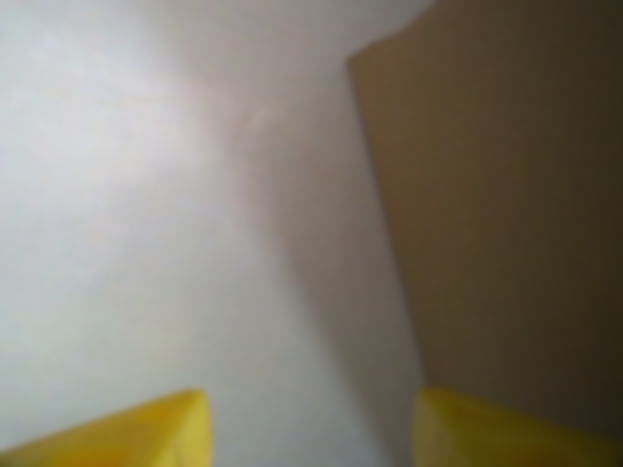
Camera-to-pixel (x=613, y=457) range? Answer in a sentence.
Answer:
The picture puts pixel (x=613, y=457) at a depth of 6.5 centimeters.
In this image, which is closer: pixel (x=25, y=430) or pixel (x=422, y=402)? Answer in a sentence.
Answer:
From the camera's viewpoint, the closer of pixel (x=25, y=430) and pixel (x=422, y=402) is pixel (x=422, y=402).
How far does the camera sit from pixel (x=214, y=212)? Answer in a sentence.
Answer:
Pixel (x=214, y=212) appears at a camera distance of 14.0 centimeters.
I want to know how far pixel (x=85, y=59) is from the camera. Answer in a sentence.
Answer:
Along the camera's viewing axis, pixel (x=85, y=59) is 12.9 centimeters out.
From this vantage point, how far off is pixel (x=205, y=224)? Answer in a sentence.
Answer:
Pixel (x=205, y=224) appears at a camera distance of 14.0 centimeters.
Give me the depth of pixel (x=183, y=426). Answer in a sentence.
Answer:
Measured from the camera, pixel (x=183, y=426) is 7.7 centimeters away.
